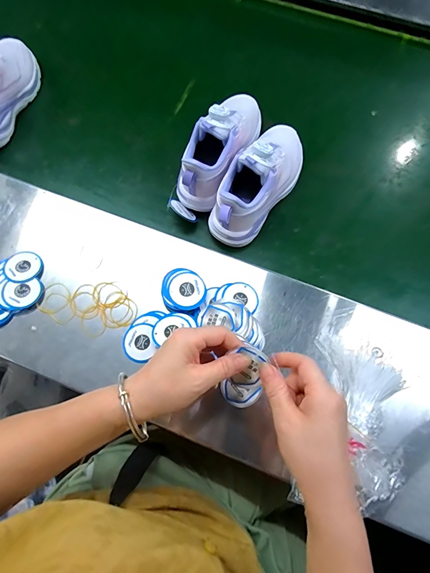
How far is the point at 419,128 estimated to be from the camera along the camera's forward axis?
563 mm

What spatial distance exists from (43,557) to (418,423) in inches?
15.56

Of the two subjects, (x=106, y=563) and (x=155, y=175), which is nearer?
(x=106, y=563)

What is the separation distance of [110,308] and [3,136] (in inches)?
14.52

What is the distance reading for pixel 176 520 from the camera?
37.5 centimetres

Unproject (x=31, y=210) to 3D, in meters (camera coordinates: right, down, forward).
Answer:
(-0.271, -0.113, 0.483)

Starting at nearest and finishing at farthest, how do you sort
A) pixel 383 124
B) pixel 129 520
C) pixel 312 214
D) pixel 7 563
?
1. pixel 7 563
2. pixel 129 520
3. pixel 312 214
4. pixel 383 124

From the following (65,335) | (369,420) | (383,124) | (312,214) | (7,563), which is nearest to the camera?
(7,563)

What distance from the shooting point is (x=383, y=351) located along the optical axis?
418 mm

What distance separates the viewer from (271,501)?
1.511 ft

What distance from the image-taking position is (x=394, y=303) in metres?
0.463

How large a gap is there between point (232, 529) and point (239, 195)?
438 mm

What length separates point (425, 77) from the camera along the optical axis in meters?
0.600

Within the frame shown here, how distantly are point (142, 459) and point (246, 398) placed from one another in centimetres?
16.8

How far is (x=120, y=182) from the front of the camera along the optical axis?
20.90 inches

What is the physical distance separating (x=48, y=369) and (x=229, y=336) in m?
0.248

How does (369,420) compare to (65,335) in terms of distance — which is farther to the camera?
(65,335)

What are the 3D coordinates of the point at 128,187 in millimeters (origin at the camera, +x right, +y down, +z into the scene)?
(-140, -160, 529)

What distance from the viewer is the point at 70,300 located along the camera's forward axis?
441 millimetres

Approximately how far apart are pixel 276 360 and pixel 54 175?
0.463 metres

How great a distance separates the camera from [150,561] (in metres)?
0.245

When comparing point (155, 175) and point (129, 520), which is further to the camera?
point (155, 175)

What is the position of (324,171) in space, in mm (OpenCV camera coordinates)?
(180, -189, 538)
